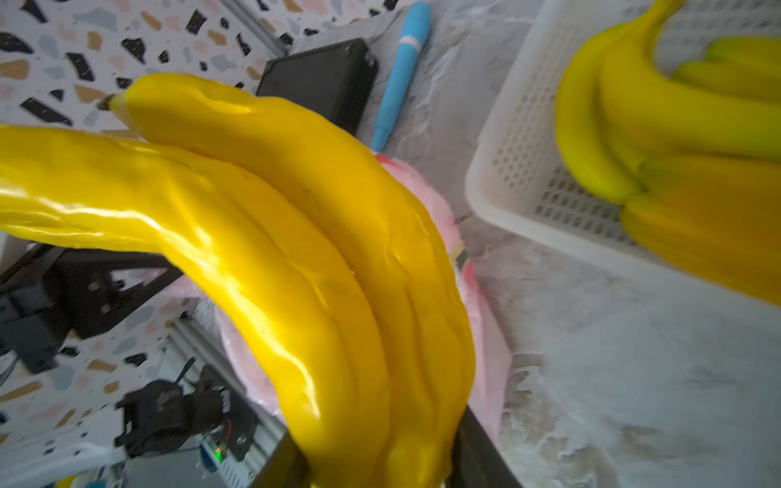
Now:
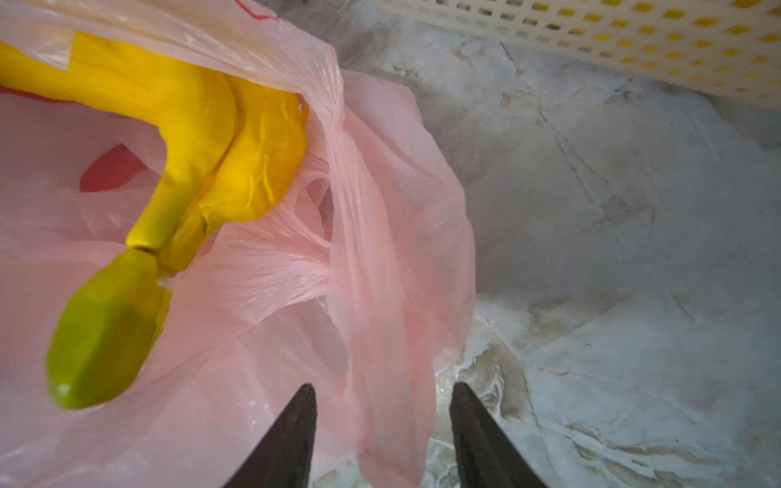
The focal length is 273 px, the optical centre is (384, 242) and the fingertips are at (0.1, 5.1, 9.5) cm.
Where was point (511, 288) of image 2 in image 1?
[607, 407]
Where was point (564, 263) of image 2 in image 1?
[655, 403]
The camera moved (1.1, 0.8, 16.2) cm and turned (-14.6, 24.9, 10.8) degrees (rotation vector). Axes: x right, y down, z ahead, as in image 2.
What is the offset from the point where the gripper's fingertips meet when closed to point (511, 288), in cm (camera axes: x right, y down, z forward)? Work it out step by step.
Match in image 1: (607, 407)
Lens distortion: small
Without the rotation = (607, 407) rotated by (14.6, -24.9, -10.8) degrees = (457, 278)
Disparity in x = 457 − 511 = -54 px
Pixels from centre = 457 − 384 = 73 px
Depth = (focal length × move right − pixels from centre × move ahead) ÷ disparity = (273 × 1.1 − 73 × 16.2) ÷ (-54) = (300.3 − 1182.6) ÷ (-54) = -882.3 ÷ (-54) = 16.3 cm
Right of the camera = (x − centre x) × depth ÷ focal length = (511 − 384) × 16.3 ÷ 273 = 7.6 cm
Down from the camera = (y − centre y) × depth ÷ focal length = (288 − 242) × 16.3 ÷ 273 = 2.7 cm
From the fingertips = (right, down, depth) − fingertips = (7.6, 2.7, 16.3) − (0.1, 5.1, 9.5) = (7.5, -2.4, 6.8) cm
Between the fingers? no
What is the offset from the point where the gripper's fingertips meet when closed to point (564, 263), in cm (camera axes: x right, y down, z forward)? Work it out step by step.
Match in image 1: (655, 403)
Lens distortion: small
Without the rotation = (655, 403) rotated by (14.6, -24.9, -10.8) degrees = (483, 266)
Disparity in x = 483 − 564 = -81 px
Pixels from centre = 483 − 384 = 99 px
Depth = (focal length × move right − pixels from centre × move ahead) ÷ disparity = (273 × 1.1 − 99 × 16.2) ÷ (-81) = (300.3 − 1603.8) ÷ (-81) = -1303.5 ÷ (-81) = 16.1 cm
Right of the camera = (x − centre x) × depth ÷ focal length = (564 − 384) × 16.1 ÷ 273 = 10.6 cm
Down from the camera = (y − centre y) × depth ÷ focal length = (263 − 242) × 16.1 ÷ 273 = 1.2 cm
From the fingertips = (right, down, depth) − fingertips = (10.6, 1.2, 16.1) − (0.1, 5.1, 9.5) = (10.5, -3.9, 6.6) cm
Between the fingers? no
